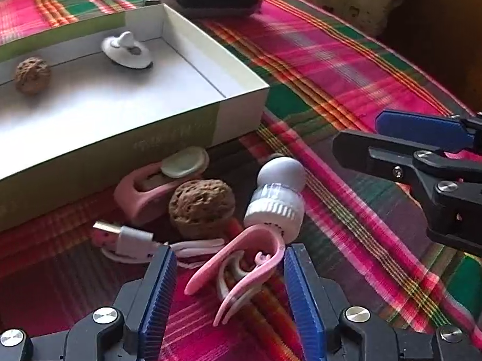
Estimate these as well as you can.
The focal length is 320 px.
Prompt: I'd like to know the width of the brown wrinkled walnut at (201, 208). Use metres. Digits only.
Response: 0.029

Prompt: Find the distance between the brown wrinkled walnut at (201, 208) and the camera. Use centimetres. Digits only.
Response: 13.5

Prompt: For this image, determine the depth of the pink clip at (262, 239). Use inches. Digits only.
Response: 5.6

